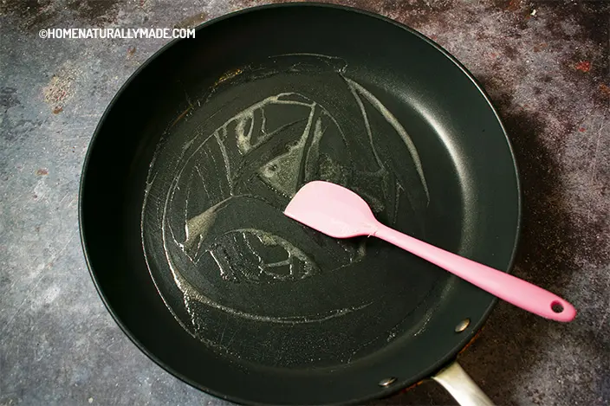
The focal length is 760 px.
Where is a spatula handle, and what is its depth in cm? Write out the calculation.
Location: (485, 278)
Edge pixels: (378, 229), (574, 316)
Apparent span = √((574 − 378)² + (316 − 229)²) = 214 px
Actual span ≈ 13.5 cm
Depth = focal length × actual span ÷ apparent span = 760 × 13.5 ÷ 214 = 47.9 cm
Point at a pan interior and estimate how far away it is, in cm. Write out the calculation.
Location: (238, 187)
Edge pixels: (82, 239), (512, 166)
Apparent span = √((512 − 82)² + (239 − 166)²) = 436 px
Actual span ≈ 32.3 cm
Depth = focal length × actual span ÷ apparent span = 760 × 32.3 ÷ 436 = 56.3 cm
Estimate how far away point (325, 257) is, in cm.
54.7
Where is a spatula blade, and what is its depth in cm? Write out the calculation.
Location: (332, 210)
Edge pixels: (292, 198), (377, 223)
Apparent span = √((377 − 292)² + (223 − 198)²) = 89 px
Actual span ≈ 6.4 cm
Depth = focal length × actual span ÷ apparent span = 760 × 6.4 ÷ 89 = 54.7 cm
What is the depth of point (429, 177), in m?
0.57
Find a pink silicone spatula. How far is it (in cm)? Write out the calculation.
Location: (360, 220)
Edge pixels: (295, 196), (573, 316)
Apparent span = √((573 − 295)² + (316 − 196)²) = 303 px
Actual span ≈ 21.2 cm
Depth = focal length × actual span ÷ apparent span = 760 × 21.2 ÷ 303 = 53.2 cm
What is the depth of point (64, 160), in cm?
60.0
